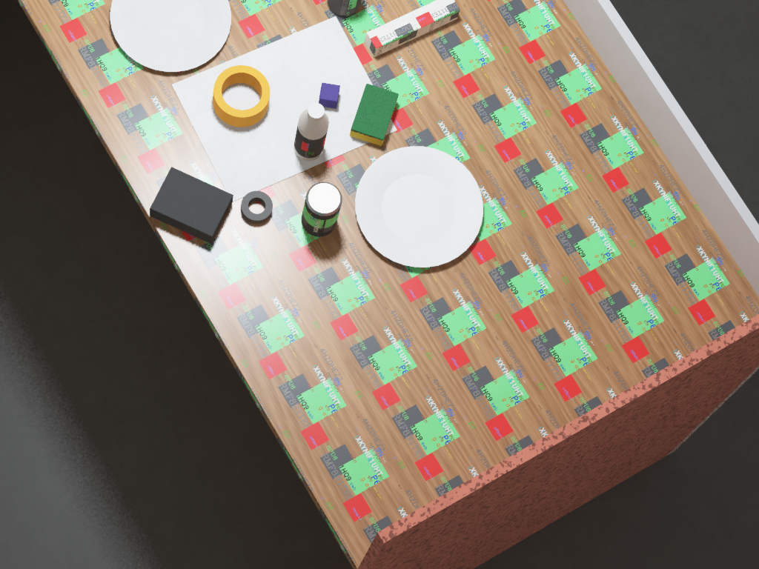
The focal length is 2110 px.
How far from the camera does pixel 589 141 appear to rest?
13.292 ft

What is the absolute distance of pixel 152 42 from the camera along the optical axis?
13.161 feet

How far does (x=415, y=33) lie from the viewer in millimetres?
4055

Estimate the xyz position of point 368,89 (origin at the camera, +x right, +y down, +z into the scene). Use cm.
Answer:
(-2.0, -36.9, 399.5)

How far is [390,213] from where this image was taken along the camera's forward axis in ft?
12.982

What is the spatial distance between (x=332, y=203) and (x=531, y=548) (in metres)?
1.258

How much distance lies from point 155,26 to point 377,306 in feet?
2.265

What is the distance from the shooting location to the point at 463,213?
13.015 ft

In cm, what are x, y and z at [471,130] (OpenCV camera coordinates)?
(17.5, -29.3, 403.1)

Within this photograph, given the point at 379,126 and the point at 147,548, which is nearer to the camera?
the point at 379,126

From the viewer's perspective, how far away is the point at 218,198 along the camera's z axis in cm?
388.8

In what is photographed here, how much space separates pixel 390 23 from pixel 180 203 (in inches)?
21.48

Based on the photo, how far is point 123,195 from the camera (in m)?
4.901

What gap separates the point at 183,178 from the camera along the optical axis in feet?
12.771

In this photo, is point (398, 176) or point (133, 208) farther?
point (133, 208)

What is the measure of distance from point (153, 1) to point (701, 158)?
1.081 m
